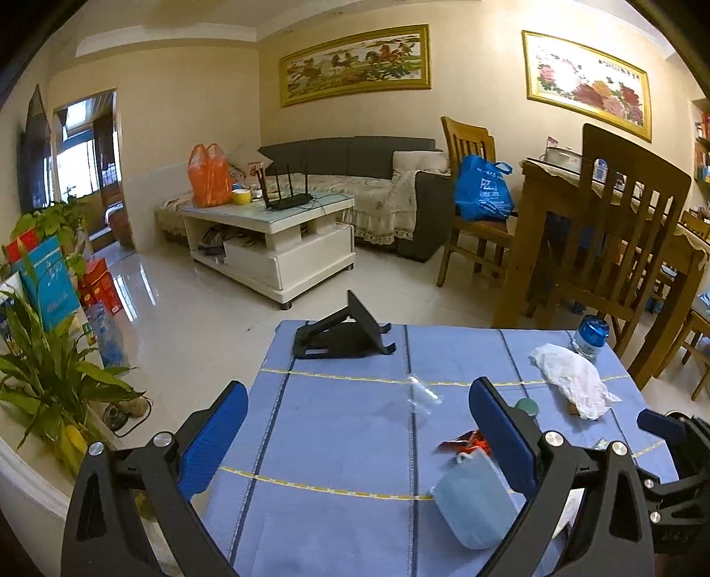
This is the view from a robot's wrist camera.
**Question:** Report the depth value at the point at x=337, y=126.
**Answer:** About 2.369m.

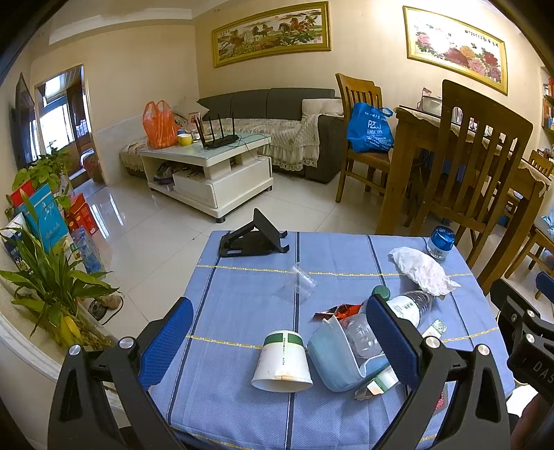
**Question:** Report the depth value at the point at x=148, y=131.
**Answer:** About 1.340m.

